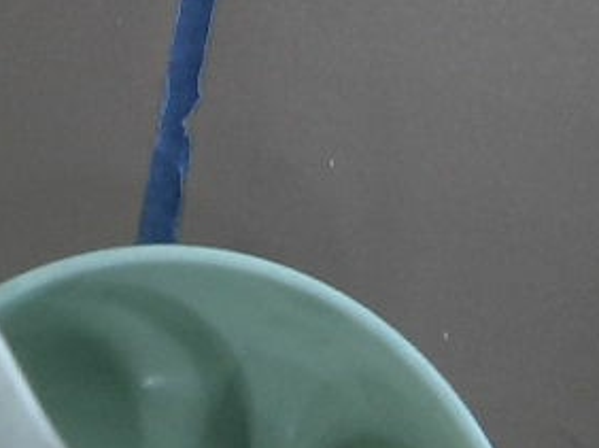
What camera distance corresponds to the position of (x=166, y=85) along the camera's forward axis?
25.0cm

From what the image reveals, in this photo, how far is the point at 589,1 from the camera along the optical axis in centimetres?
27.4

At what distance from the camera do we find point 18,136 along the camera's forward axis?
242mm

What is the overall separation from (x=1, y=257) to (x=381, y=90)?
0.350 ft

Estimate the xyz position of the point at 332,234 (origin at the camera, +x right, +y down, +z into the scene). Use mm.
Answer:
(8, 2, 253)

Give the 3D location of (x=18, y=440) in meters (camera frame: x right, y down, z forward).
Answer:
(-0.053, 0.041, 0.186)

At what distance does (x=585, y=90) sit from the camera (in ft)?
0.886

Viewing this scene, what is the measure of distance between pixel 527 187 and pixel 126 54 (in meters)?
0.109

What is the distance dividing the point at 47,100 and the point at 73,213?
0.099 feet

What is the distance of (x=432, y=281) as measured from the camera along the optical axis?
256mm

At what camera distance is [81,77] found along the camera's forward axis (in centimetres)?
24.7

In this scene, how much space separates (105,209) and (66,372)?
0.043m

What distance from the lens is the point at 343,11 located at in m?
0.262

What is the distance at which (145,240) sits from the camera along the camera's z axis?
0.245 meters

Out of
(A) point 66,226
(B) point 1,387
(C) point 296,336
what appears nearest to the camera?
(B) point 1,387

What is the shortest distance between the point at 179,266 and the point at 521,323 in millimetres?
100

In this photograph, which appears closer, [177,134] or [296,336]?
[296,336]

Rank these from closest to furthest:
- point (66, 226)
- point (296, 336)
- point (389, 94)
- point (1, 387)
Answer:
point (1, 387) → point (296, 336) → point (66, 226) → point (389, 94)

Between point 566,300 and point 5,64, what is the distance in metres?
0.153

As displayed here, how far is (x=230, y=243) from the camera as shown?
9.76 inches

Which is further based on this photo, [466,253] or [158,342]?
[466,253]

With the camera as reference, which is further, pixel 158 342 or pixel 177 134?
pixel 177 134

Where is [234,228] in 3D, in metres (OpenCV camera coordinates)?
(-0.016, 0.001, 0.249)
